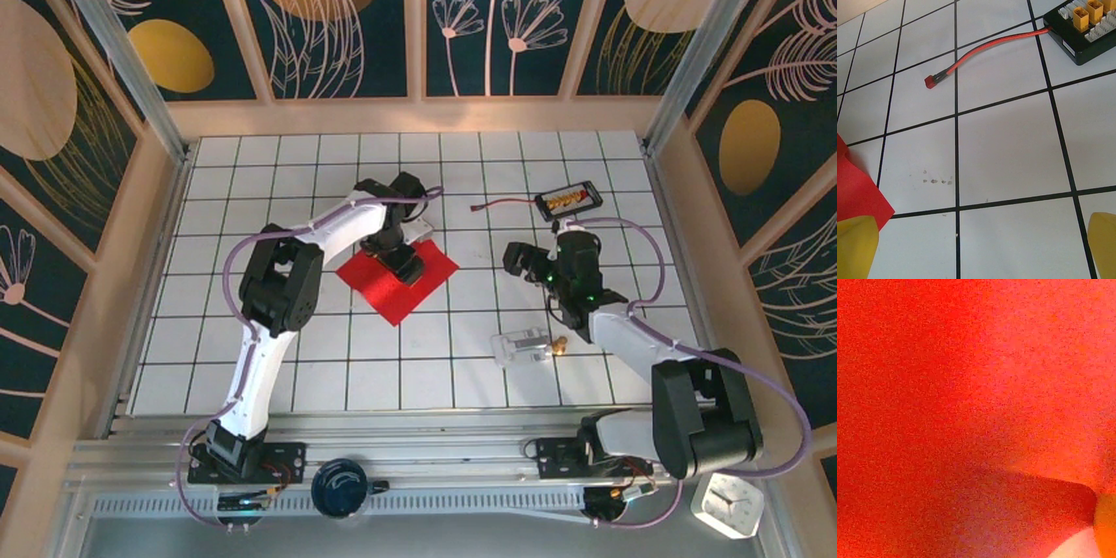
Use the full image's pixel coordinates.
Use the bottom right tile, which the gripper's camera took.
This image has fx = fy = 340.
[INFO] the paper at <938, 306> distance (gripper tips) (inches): 2
